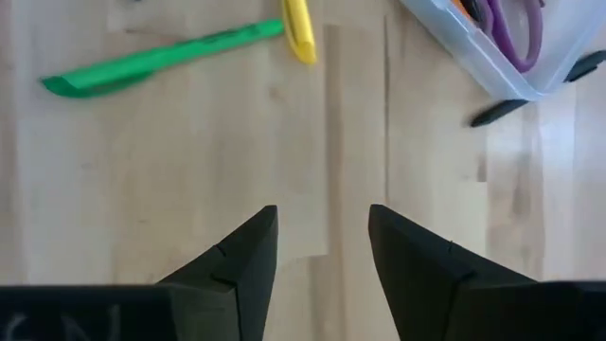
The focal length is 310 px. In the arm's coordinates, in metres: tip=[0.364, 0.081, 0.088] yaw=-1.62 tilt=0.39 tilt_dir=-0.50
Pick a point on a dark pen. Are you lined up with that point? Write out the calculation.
Dark pen: pixel (501, 112)
Where the gripper would land: (292, 197)
Offset right in the picture ~ 0.163 m
Offset up in the picture ~ 0.064 m
Picture right, in the arm's axes = (cos(yaw), sin(yaw)) = (cos(-1.62), sin(-1.62)) = (-0.049, -0.999)
Picture up, in the arm's axes = (-sin(yaw), cos(yaw)) = (0.999, -0.049)
Move = offset right * picture right + offset up * picture up = 0.163 * (-0.049, -0.999) + 0.064 * (0.999, -0.049) = (0.056, -0.166) m
Goal = tip + move = (0.364, 0.081) + (0.056, -0.166) = (0.420, -0.085) m
Length of the move = sqrt(0.056**2 + (-0.166)**2) = 0.175 m
Lined up (within 0.02 m)? 0.175 >= 0.02, so no
